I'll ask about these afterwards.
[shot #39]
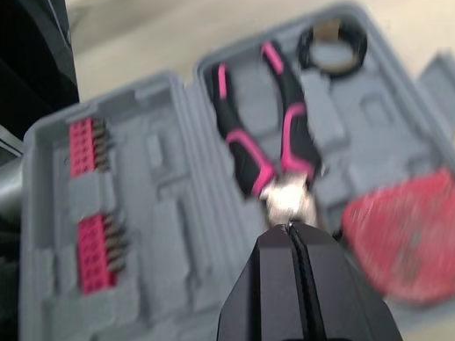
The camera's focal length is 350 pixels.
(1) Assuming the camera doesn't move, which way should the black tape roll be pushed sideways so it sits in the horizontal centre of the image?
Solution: Left
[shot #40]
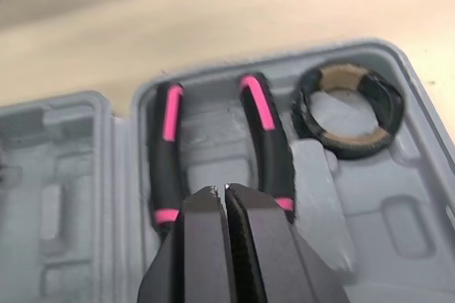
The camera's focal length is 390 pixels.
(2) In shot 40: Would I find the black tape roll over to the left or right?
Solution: Right
